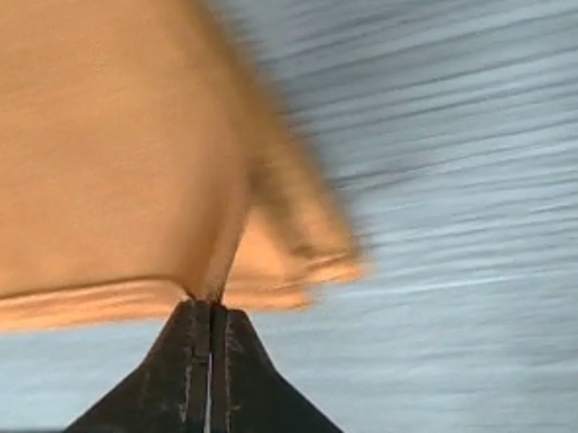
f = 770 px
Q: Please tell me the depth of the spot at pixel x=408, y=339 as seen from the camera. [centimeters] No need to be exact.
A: Roughly 19 cm.
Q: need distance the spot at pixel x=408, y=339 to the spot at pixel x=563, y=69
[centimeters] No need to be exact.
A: Roughly 9 cm.
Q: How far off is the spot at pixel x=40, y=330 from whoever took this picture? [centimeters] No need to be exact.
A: Roughly 23 cm.
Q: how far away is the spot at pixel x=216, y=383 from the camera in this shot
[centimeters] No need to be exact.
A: Roughly 10 cm.
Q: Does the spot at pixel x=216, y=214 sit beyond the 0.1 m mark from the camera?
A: Yes.
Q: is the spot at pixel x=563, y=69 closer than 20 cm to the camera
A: Yes.
